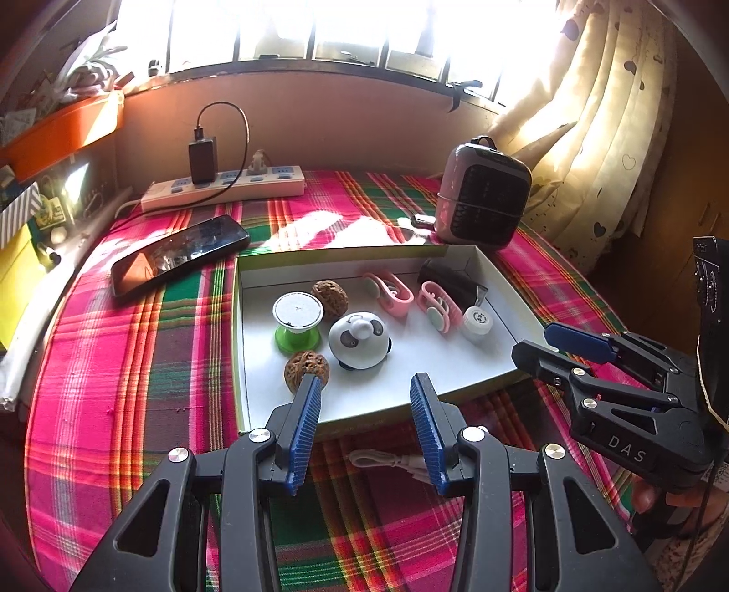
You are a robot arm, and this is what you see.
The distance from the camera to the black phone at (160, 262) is nine inches.
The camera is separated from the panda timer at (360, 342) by eight inches.
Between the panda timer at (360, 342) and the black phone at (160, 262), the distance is nine inches.
